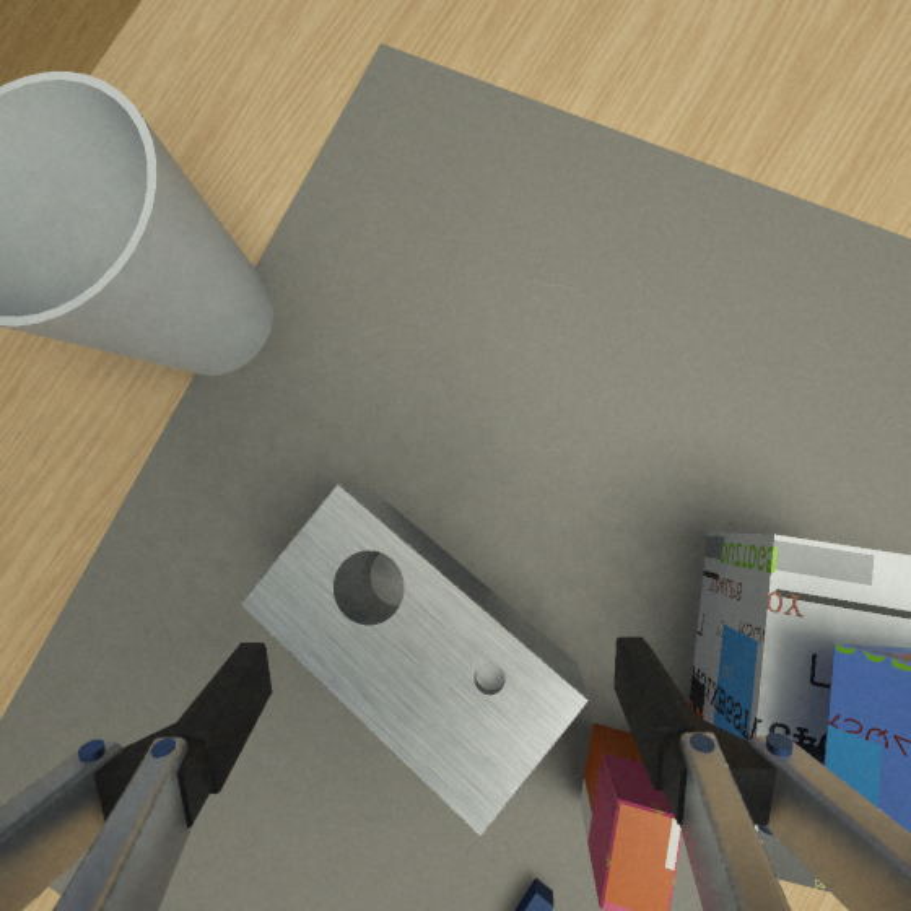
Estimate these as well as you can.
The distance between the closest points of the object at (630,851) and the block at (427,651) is 1.9 centimetres.
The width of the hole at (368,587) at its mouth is 2.7 centimetres.
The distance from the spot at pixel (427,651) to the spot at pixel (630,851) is 8.3 centimetres.
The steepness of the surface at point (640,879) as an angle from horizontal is 0°.
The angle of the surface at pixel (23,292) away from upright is 7°.
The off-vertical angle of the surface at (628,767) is 0°.
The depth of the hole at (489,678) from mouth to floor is 0.6 centimetres.
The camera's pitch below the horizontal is 79°.
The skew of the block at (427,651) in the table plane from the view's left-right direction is 39°.
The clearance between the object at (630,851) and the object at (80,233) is 21.8 centimetres.
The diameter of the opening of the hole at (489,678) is 1.1 centimetres.
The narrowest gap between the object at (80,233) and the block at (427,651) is 8.5 centimetres.
